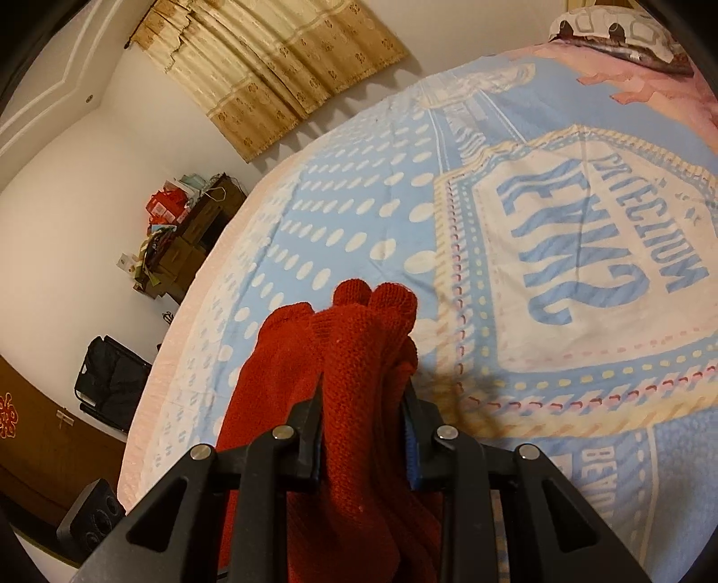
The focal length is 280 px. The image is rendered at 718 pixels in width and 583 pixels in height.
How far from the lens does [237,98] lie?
4.858 feet

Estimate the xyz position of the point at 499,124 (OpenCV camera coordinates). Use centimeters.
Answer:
(19.9, -26.8, 29.6)

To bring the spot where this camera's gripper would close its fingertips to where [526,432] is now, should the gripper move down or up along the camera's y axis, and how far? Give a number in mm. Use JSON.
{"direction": "down", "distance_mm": 33}

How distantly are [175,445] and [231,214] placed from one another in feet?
7.257

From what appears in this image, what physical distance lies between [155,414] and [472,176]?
30.01 inches

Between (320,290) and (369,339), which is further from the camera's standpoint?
(320,290)

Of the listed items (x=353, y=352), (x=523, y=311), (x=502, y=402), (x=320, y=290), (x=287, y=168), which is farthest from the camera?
(x=287, y=168)

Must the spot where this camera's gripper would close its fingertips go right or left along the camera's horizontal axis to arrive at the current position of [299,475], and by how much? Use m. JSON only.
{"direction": "left", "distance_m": 0.018}

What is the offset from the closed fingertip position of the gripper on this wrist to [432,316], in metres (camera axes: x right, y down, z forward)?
(0.052, -0.030, 0.076)

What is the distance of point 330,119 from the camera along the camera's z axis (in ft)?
5.579

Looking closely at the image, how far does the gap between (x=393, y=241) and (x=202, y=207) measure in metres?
2.215

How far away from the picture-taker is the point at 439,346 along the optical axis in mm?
187

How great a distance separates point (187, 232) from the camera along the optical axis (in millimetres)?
1739

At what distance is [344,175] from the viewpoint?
515 millimetres

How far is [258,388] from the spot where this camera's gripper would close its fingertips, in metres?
0.075

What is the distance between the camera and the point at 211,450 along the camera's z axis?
6.5 cm

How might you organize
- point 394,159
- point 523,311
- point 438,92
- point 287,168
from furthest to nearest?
point 287,168 > point 438,92 > point 394,159 > point 523,311

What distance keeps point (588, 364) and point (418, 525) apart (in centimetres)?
12.7

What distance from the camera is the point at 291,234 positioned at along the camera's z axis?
0.494 meters

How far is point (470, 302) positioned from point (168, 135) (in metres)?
2.979

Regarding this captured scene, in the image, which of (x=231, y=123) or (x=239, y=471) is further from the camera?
(x=231, y=123)

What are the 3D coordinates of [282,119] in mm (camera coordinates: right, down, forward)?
(-602, -1424, 1651)

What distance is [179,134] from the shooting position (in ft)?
5.736

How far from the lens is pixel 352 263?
311 millimetres

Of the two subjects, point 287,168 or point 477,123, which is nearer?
point 477,123

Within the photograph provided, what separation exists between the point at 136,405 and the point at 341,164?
2067 millimetres

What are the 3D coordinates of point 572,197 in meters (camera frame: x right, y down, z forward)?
(0.185, -0.099, 0.175)
